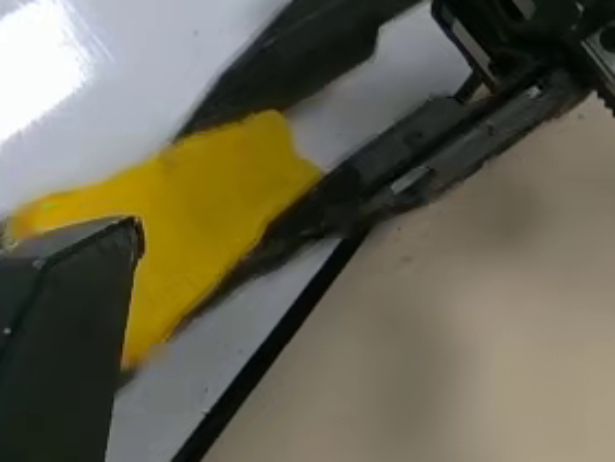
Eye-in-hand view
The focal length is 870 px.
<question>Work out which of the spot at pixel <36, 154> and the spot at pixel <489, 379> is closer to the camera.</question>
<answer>the spot at pixel <36, 154></answer>
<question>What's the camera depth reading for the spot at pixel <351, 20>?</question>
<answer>6.9 in</answer>
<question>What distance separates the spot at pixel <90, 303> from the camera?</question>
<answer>3.4 in</answer>
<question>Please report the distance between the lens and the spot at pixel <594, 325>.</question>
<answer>8.1 in</answer>
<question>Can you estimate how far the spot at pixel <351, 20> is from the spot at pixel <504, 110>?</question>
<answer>1.4 in</answer>
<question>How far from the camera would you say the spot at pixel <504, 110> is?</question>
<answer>6.6 in</answer>
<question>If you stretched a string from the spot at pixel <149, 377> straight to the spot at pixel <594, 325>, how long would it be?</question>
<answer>4.2 in</answer>
